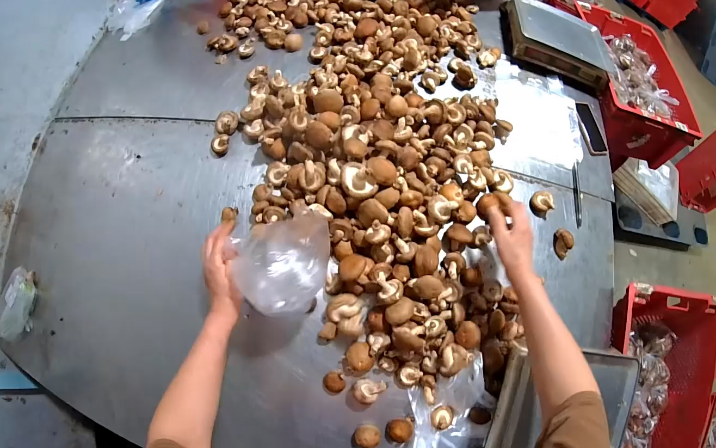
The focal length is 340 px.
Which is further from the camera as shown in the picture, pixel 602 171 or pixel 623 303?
pixel 602 171

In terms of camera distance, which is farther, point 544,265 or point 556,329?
point 544,265

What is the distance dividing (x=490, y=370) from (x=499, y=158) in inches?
18.97

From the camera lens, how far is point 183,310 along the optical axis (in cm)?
60.2

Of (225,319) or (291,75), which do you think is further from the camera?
(291,75)

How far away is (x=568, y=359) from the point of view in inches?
14.02

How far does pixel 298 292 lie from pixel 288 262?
53 mm

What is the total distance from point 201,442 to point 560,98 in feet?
3.63

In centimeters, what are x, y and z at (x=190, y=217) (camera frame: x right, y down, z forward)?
(-36.7, -1.6, 66.7)

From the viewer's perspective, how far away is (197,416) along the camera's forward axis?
0.34 meters

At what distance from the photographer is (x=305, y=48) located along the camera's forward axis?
0.81 meters

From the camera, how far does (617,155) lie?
97.0cm

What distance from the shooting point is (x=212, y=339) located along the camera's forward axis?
44.6 cm

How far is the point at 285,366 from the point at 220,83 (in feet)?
2.36

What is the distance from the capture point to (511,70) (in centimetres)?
81.2

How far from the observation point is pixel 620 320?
0.63 metres

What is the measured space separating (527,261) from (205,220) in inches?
24.84

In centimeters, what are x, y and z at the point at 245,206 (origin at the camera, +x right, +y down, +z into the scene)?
(-23.8, -3.8, 67.8)

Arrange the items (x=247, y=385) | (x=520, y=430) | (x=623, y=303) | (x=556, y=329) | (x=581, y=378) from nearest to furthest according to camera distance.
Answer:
(x=581, y=378) → (x=556, y=329) → (x=520, y=430) → (x=247, y=385) → (x=623, y=303)

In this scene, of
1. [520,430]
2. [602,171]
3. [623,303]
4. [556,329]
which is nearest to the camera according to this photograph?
[556,329]

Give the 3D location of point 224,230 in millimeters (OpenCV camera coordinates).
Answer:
(-226, 9, 533)

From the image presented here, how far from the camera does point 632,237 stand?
1481 mm

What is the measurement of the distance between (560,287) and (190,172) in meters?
0.89
